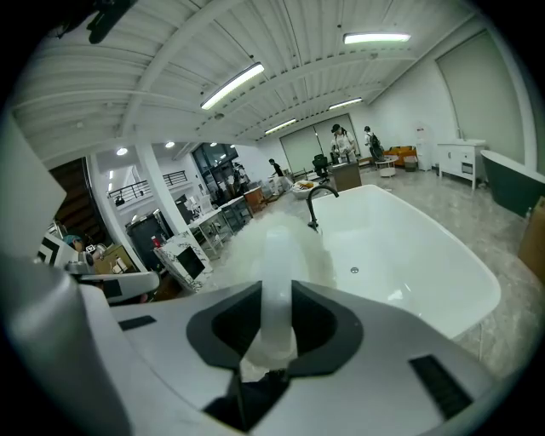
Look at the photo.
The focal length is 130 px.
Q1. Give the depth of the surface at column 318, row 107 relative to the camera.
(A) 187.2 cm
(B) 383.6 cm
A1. B

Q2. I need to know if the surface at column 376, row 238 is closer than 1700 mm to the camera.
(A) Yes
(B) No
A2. A

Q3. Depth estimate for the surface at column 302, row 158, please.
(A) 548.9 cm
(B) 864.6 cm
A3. A

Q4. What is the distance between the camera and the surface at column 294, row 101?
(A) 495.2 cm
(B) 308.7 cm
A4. B

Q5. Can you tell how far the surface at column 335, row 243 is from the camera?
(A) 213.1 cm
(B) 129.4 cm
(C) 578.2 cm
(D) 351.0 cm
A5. B

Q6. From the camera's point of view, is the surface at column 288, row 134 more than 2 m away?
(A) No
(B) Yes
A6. B

